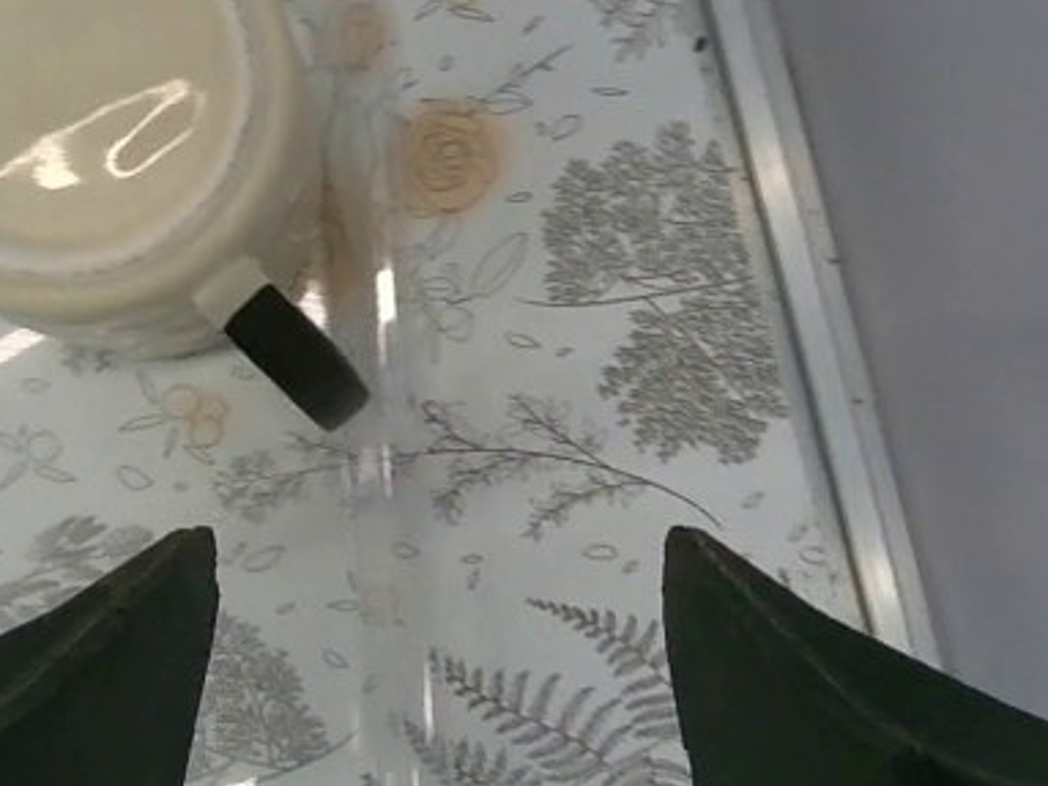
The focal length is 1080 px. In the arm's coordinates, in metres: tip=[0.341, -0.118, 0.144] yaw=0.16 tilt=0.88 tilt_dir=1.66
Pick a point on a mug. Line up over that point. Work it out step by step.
Mug: at (72, 124)
Spot straight below the gripper: (398, 490)
Error right in the image ~ -0.060 m
Error up in the image ~ 0.069 m
Image right, in the arm's axes = (cos(yaw), sin(yaw)) = (cos(0.16), sin(0.16)) = (0.987, 0.159)
Image up, in the arm's axes = (-sin(yaw), cos(yaw)) = (-0.159, 0.987)
Move = error right * image right + error up * image up = -0.060 * (0.987, 0.159) + 0.069 * (-0.159, 0.987) = (-0.070, 0.059) m
New position = tip + move = (0.341, -0.118) + (-0.070, 0.059) = (0.271, -0.059) m
Distance to move = sqrt((-0.070)**2 + 0.059**2) = 0.092 m
Lined up already (within 0.02 m)? 0.092 >= 0.02, so no
